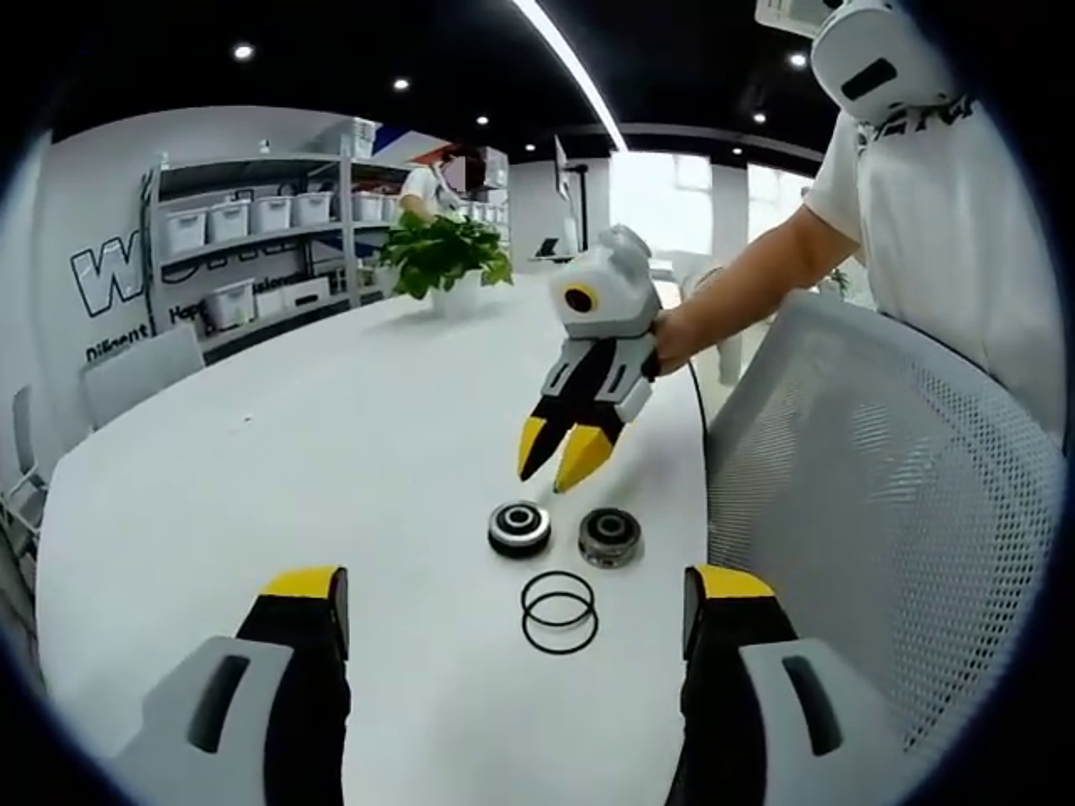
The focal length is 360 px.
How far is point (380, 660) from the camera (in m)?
0.153
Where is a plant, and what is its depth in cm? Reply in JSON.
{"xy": [434, 252], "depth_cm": 81.1}
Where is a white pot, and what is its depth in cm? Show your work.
Pixel: (457, 303)
Endpoints: (434, 312), (480, 287)
Size in the image = √((480 - 434)² + (312 - 287)²) = 52 px
Physical size ≈ 13.9 cm
Distance from the camera = focal length × physical size / size in the image = 360 × 13.9 / 52 = 96.2 cm
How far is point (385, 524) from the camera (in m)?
0.257
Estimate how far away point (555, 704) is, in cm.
13.5
